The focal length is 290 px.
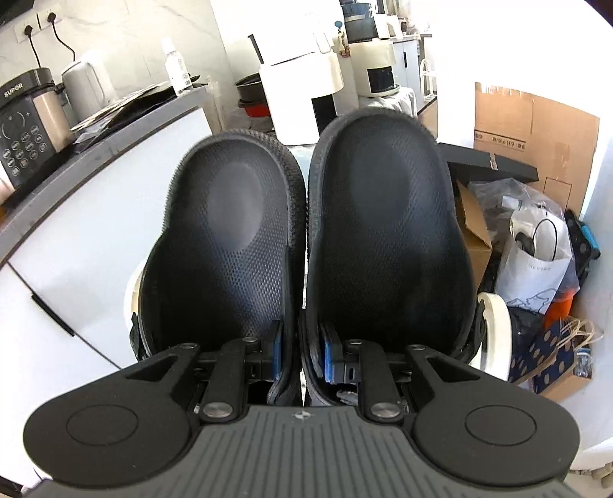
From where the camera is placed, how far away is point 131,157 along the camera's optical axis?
0.434 metres

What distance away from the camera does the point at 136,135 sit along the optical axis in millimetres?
421

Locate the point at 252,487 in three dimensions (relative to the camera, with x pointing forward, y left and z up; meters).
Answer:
(0.037, 0.009, -0.040)

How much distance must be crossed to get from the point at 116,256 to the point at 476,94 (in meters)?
1.052

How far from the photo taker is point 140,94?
42.6 centimetres

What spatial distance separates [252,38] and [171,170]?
1.349ft

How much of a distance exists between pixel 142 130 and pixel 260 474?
55.8 cm

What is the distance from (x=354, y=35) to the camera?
34.53 inches

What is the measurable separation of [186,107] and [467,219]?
0.625 m

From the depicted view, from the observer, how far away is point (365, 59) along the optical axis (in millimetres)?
914

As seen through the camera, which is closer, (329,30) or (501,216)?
(501,216)

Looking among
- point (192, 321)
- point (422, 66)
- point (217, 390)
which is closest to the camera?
point (217, 390)

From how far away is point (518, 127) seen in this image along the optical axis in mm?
622

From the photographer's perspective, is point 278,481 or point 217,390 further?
point 217,390

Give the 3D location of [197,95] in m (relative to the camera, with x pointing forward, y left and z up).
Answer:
(0.500, 0.225, 0.344)

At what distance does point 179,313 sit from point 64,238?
399mm

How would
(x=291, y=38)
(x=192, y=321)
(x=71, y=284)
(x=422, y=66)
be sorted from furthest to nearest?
1. (x=422, y=66)
2. (x=291, y=38)
3. (x=71, y=284)
4. (x=192, y=321)

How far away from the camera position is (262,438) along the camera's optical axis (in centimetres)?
5.1

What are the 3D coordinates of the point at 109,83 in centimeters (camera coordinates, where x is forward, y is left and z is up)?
(50.5, 50.7, 45.7)

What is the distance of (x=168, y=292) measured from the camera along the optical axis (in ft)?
0.495

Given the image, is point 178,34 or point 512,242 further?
point 178,34

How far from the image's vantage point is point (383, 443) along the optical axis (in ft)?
0.159

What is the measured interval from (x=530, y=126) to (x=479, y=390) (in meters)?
0.951
